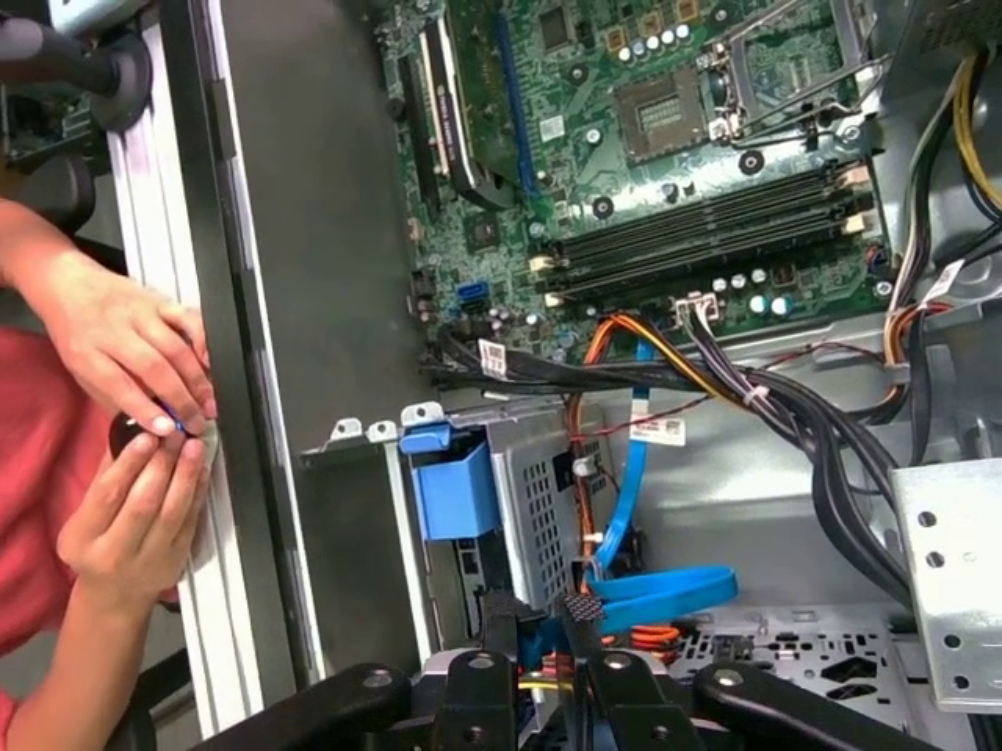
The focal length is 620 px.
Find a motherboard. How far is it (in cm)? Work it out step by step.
Position in the image: (648, 157)
Edges: (405, 188), (869, 149)
Apparent span = sqrt((869 - 405)^2 + (188 - 149)^2) = 466 px
Actual span: about 24.8 cm
Depth = focal length * actual span / apparent span = 620 * 24.8 / 466 = 33.0 cm
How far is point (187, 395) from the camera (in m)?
0.457
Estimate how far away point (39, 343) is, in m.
0.648
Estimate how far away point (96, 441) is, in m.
0.656
